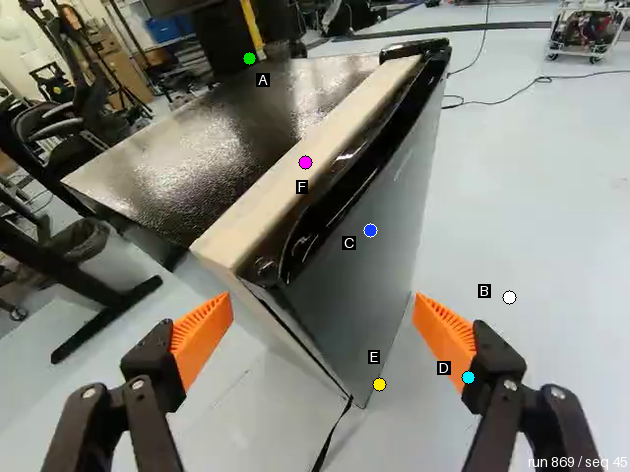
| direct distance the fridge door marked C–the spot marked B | 904 millimeters. |
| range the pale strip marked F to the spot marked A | 4118 millimeters. |
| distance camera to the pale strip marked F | 220 millimeters. |
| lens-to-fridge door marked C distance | 264 millimeters. |
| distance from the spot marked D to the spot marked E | 772 millimeters. |
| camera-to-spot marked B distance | 868 millimeters. |
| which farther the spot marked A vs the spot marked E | The spot marked A. |
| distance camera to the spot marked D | 116 millimeters. |
